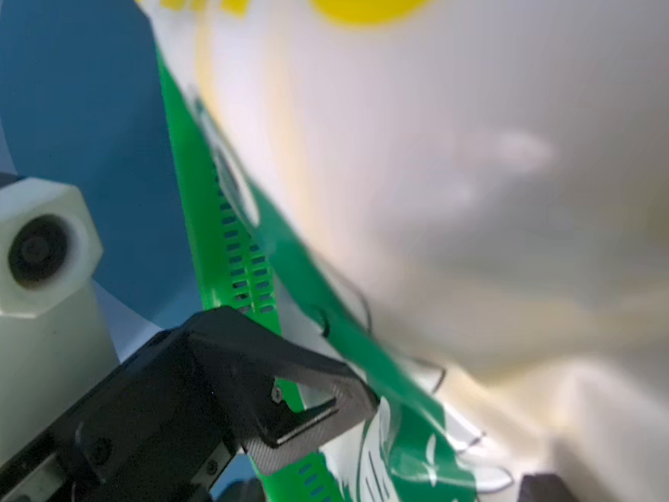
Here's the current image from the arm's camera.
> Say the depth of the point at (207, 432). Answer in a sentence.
The depth of the point at (207, 432) is 20.7 cm.
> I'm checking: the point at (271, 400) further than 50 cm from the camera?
no
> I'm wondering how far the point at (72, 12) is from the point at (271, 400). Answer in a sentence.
From the point at (271, 400) to the point at (72, 12) it is 55.8 cm.
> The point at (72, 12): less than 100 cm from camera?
yes
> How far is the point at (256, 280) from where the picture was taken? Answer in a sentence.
The camera is separated from the point at (256, 280) by 28.2 cm.
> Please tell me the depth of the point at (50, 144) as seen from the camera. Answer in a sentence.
The point at (50, 144) appears at a camera distance of 61.7 cm.
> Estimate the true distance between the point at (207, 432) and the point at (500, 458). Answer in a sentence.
distance from the point at (207, 432) to the point at (500, 458) is roughly 13.7 cm
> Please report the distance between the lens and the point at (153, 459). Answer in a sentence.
The camera is separated from the point at (153, 459) by 18.8 cm.
